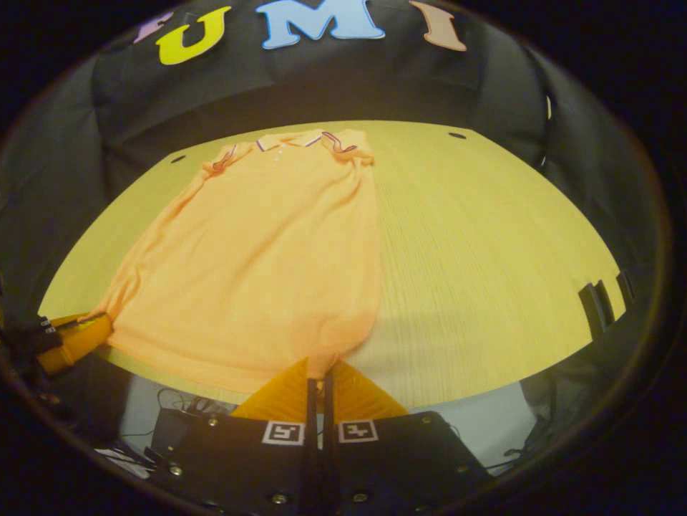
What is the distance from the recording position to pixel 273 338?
0.16 metres

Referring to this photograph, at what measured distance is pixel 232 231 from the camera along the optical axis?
244 mm

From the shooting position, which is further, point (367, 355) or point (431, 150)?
point (431, 150)

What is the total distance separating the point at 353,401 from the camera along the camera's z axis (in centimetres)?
8.9

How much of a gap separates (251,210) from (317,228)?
0.10 meters

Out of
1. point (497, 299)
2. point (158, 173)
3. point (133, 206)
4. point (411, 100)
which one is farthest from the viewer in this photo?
point (411, 100)

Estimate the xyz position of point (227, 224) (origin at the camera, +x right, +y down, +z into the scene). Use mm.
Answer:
(-142, -48, 253)

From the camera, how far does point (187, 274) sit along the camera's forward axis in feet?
0.65

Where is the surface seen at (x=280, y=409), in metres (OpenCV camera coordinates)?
(-0.026, 0.076, 0.078)

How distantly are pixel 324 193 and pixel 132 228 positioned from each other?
0.34 m

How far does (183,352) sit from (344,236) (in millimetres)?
198

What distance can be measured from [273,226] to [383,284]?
14.1cm

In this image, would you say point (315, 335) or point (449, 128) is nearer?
point (315, 335)

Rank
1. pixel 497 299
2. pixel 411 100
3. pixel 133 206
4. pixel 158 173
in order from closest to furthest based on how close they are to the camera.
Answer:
pixel 497 299 → pixel 133 206 → pixel 158 173 → pixel 411 100

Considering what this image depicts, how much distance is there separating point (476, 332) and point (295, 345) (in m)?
0.15

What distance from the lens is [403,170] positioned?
0.34 meters

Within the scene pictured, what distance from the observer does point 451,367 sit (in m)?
0.14

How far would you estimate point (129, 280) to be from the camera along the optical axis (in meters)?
0.18

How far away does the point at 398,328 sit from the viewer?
16.4 centimetres

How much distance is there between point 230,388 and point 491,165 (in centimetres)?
57.1

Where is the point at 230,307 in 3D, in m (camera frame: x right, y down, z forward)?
(-0.097, 0.048, 0.175)

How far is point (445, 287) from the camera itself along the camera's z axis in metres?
0.19

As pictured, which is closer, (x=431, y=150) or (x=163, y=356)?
(x=163, y=356)
